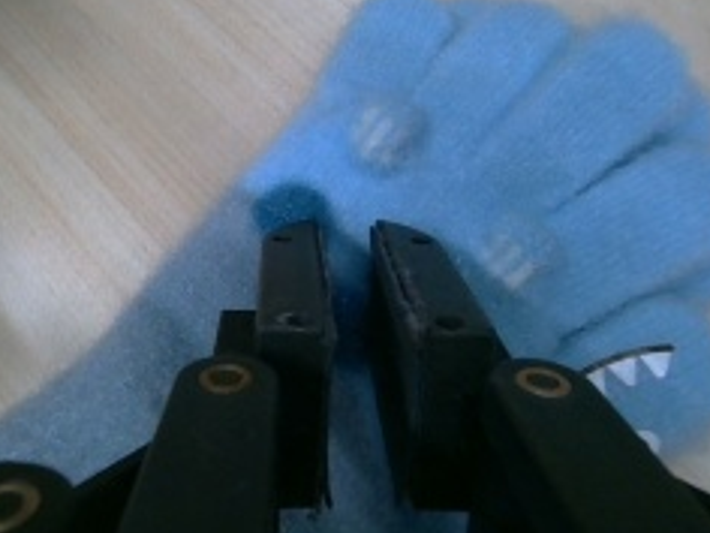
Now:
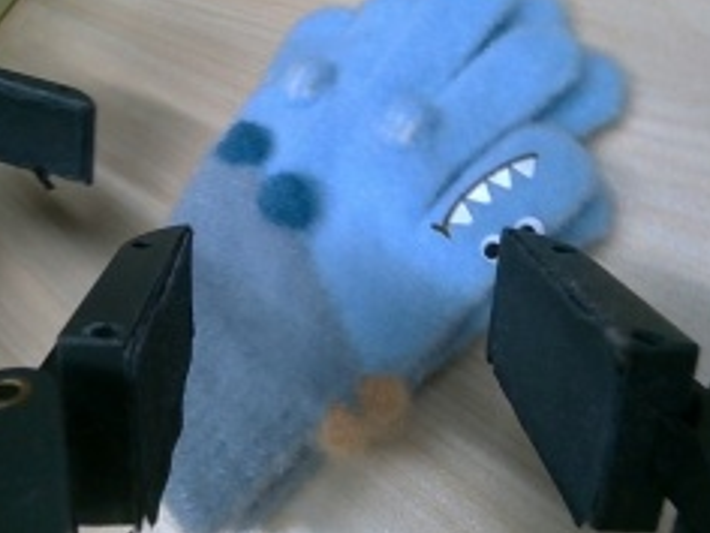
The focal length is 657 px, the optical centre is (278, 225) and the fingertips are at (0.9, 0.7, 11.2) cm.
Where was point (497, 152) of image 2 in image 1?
[625, 329]
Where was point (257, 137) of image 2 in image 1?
[310, 207]
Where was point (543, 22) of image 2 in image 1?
out of view
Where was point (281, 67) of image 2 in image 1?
[349, 90]
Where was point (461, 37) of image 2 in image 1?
[609, 139]
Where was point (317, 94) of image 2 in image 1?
[400, 162]
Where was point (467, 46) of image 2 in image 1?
[613, 155]
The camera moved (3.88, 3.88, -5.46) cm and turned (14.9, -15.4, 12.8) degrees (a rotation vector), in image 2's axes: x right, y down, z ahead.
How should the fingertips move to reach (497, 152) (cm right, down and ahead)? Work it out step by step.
In image 1: (625, 329)
Lens distortion: small
Without the rotation = (625, 329) rotated by (-14.9, 15.4, -12.8) degrees = (978, 430)
Shift in x = 978 - 497 = 481 px
Pixels from centre = 978 - 278 = 700 px
Depth = (focal length * move right - pixels from centre * move ahead) / shift = (657 * 3.88 - 700 * (-5.46)) / 481 = (2549.16 - (-3822)) / 481 = 6371.16 / 481 = 13.2 cm
Right of the camera = (x - centre x) * depth / focal length = (497 - 278) * 13.2 / 657 = 4.4 cm
Down from the camera = (y - centre y) * depth / focal length = (152 - 225) * 13.2 / 657 = -1.5 cm
Offset = (right, down, depth) - fingertips = (4.4, -1.5, 13.2) - (0.9, 0.7, 11.2) = (3.5, -2.2, 2.0) cm
Between the fingers? no
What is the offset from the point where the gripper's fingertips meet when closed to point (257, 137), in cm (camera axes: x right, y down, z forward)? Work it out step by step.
In image 1: (310, 207)
Lens distortion: small
Without the rotation = (310, 207) rotated by (-14.9, 15.4, -12.8) degrees = (512, 356)
Shift in x = 512 - 257 = 255 px
Pixels from centre = 512 - 278 = 234 px
Depth = (focal length * move right - pixels from centre * move ahead) / shift = (657 * 3.88 - 234 * (-5.46)) / 255 = (2549.16 - (-1277.64)) / 255 = 3826.8 / 255 = 15.0 cm
Right of the camera = (x - centre x) * depth / focal length = (257 - 278) * 15.0 / 657 = -0.5 cm
Down from the camera = (y - centre y) * depth / focal length = (137 - 225) * 15.0 / 657 = -2.0 cm
Offset = (right, down, depth) - fingertips = (-0.5, -2.0, 15.0) - (0.9, 0.7, 11.2) = (-1.4, -2.7, 3.8) cm
Between the fingers? no
